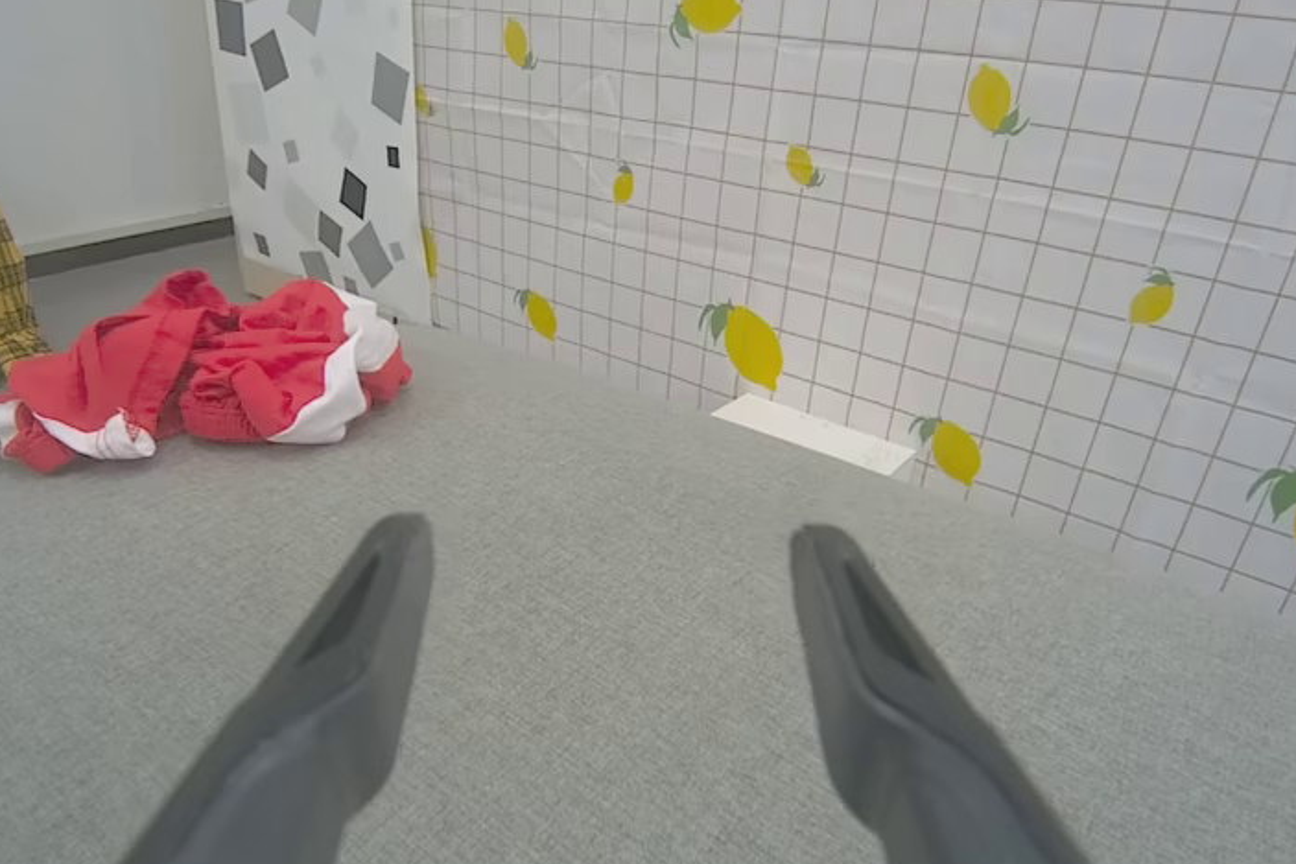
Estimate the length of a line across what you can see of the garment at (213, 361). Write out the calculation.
Actual size ≈ 19.1 cm
Edges: (11, 382), (396, 343)
Size in pixels = √((396 - 11)² + (382 - 343)²) = 387 px
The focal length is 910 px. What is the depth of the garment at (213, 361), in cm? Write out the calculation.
Depth = focal length × actual size / size in pixels = 910 × 19.1 / 387 = 44.9 cm
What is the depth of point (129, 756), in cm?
30.1
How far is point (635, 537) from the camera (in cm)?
40.7
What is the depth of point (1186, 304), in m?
0.77
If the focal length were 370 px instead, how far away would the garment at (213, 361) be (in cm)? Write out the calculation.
Depth = focal length × actual size / size in pixels = 370 × 19.1 / 387 = 18.3 cm
